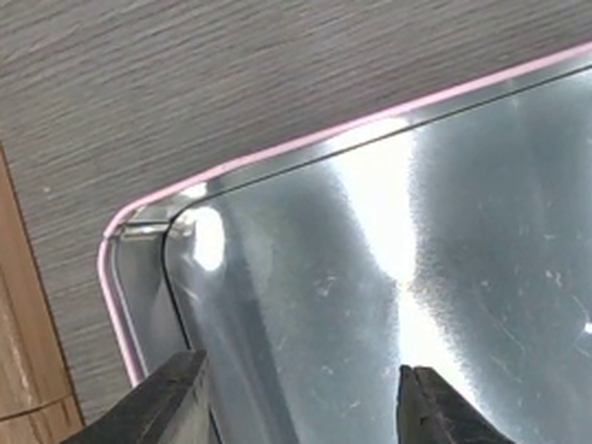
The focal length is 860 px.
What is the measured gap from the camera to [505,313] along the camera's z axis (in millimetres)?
282

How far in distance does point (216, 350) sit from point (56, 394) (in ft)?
0.20

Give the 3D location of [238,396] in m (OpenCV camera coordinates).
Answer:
(-0.020, 0.062, 0.303)

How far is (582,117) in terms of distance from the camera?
0.28 metres

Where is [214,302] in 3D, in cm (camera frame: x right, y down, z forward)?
(-2.9, 2.9, 30.5)

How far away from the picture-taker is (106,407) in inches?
12.46

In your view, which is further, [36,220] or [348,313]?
[36,220]

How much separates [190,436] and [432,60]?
193mm

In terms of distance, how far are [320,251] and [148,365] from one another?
0.07 metres

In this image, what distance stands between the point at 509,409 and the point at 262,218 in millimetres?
106

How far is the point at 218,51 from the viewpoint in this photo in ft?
1.00

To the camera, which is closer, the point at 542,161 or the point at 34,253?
the point at 542,161

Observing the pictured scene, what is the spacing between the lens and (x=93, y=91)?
316mm

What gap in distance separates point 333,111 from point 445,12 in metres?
0.05

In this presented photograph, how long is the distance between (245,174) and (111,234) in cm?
6.0

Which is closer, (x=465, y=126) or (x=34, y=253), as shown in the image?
(x=465, y=126)

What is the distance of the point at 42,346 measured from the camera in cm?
30.8

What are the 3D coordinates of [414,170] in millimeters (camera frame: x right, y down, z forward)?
(40, -17, 288)

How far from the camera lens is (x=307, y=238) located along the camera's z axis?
0.973ft

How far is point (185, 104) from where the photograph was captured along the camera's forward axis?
12.12 inches

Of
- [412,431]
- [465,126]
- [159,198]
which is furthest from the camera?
[465,126]

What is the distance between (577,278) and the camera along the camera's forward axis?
27.7cm

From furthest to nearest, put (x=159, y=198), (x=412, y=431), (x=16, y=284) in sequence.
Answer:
(x=16, y=284) > (x=159, y=198) > (x=412, y=431)
